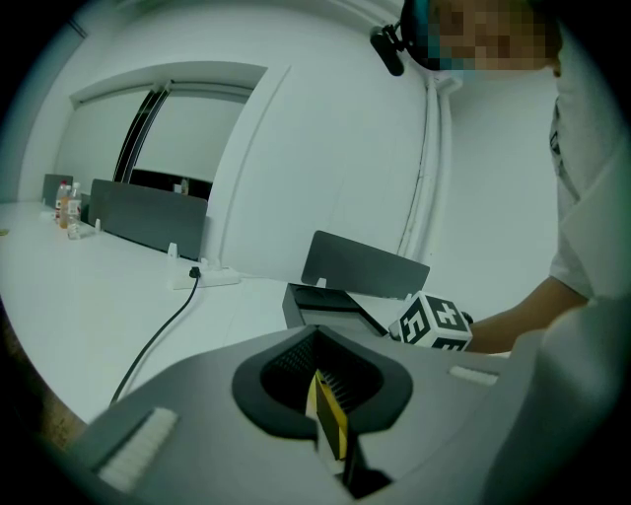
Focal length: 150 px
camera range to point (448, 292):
81.9cm.
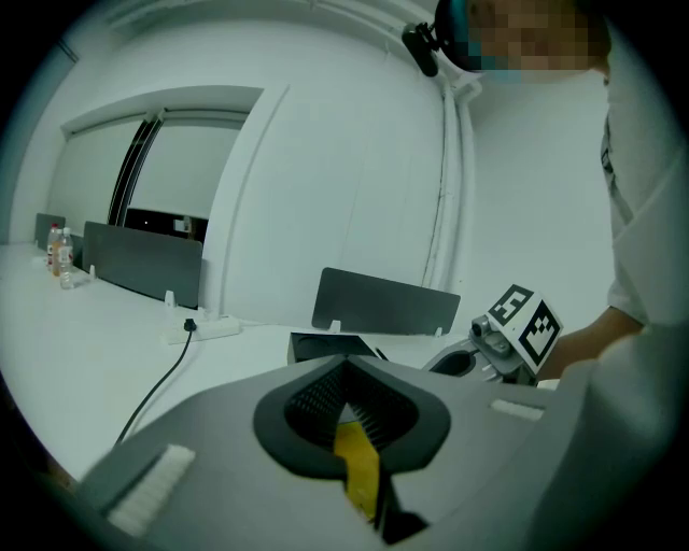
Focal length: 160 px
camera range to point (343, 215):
69.0cm.
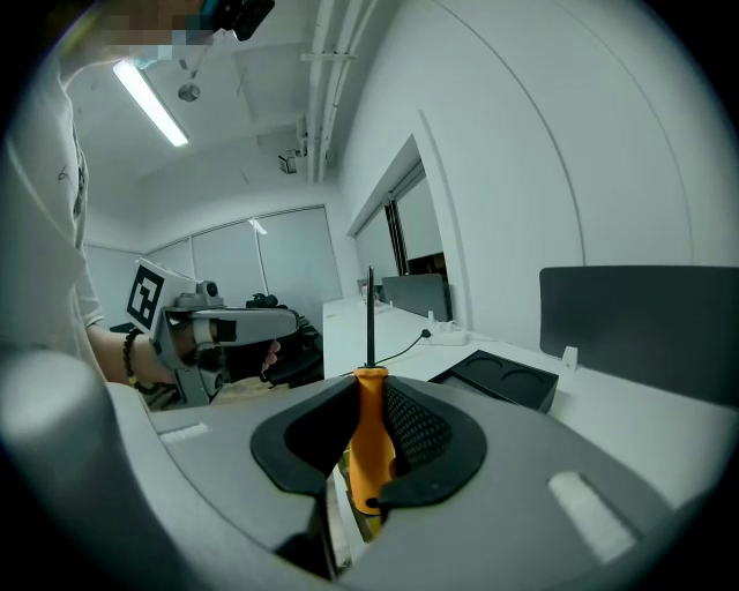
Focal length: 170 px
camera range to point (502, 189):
45.7cm.
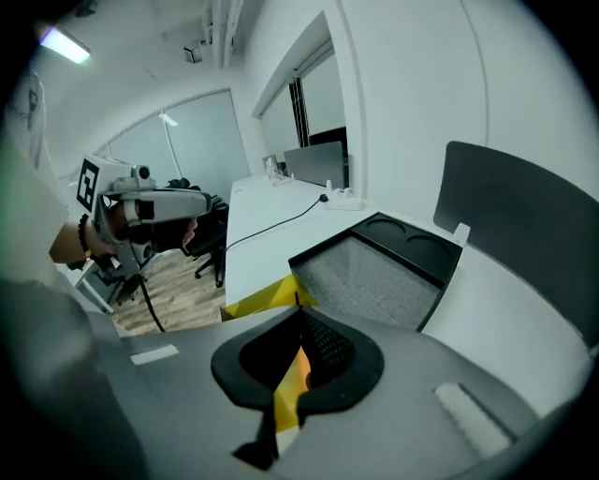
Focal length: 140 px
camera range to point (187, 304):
111.4cm.
